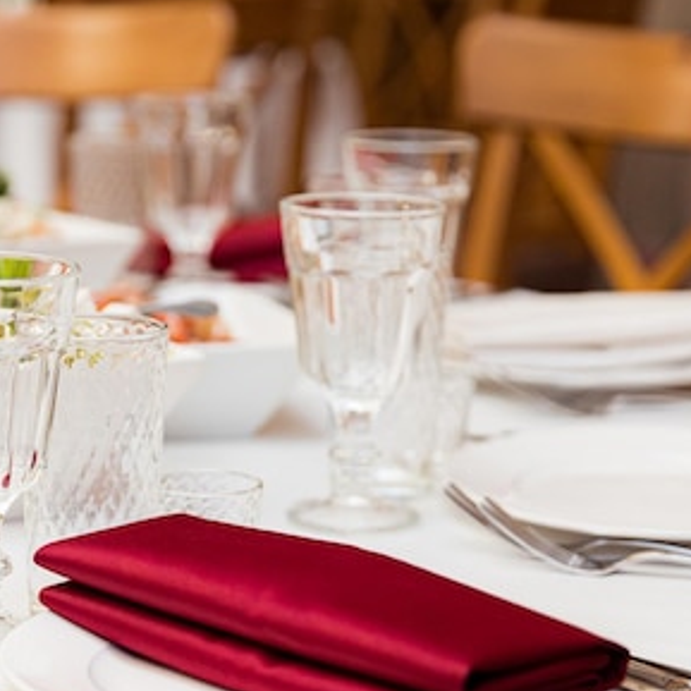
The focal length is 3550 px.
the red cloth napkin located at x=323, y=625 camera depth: 131 centimeters
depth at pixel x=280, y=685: 131 centimeters
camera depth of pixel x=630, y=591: 151 centimeters
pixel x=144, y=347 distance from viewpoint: 149 centimeters
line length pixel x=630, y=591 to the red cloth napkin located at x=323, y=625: 25 centimeters
